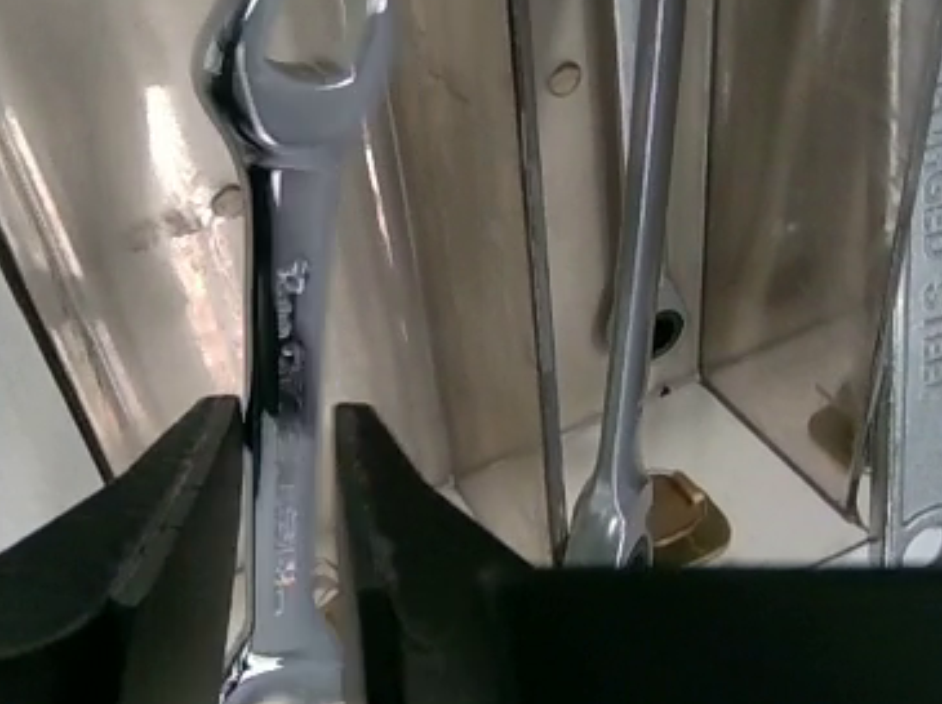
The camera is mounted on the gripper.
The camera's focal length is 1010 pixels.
- Camera's view: is leftward or rightward the way to push the long wrench at <664, 58> so it ends up touching the small silver wrench at <292, 161>?
A) leftward B) rightward
- A) leftward
- If this photo were turned upside down, would the long wrench at <664, 58> show up to the left or right of the small silver wrench at <292, 161>?
A) right B) left
- B) left
